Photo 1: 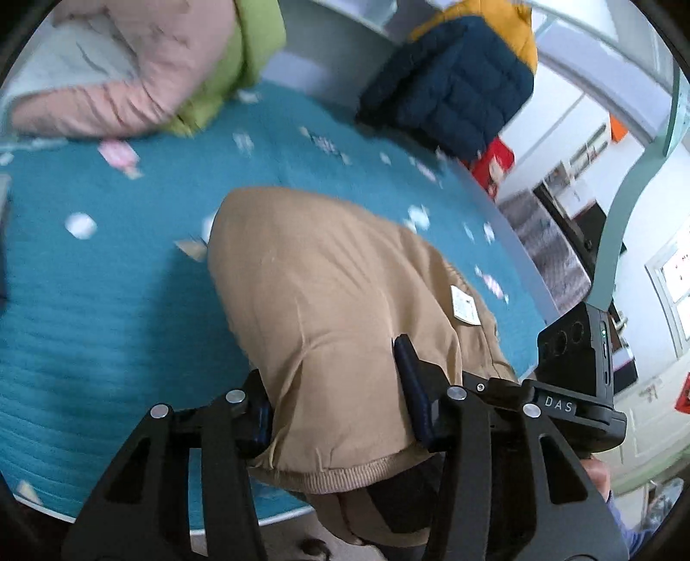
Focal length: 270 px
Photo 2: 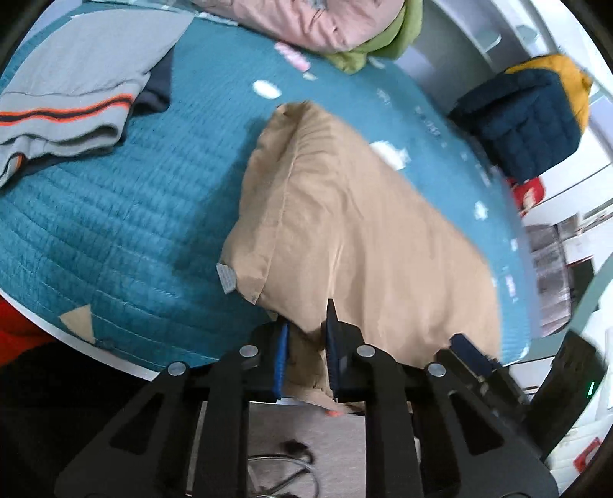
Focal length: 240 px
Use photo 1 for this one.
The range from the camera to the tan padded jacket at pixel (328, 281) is 11.6 cm.
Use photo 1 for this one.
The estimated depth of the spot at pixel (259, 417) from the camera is 7.3 cm.
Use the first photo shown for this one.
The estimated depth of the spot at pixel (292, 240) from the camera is 12.8 cm.
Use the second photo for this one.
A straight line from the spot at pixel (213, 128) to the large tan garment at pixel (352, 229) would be 17.5 cm long.
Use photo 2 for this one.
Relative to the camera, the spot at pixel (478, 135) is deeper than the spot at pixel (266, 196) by 65.7 cm.
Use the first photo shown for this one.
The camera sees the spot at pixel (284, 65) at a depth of 75.7 cm.
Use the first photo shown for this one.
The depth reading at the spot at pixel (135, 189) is 28.3 cm.
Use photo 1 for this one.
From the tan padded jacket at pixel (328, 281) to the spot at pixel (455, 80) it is 98.4 cm.
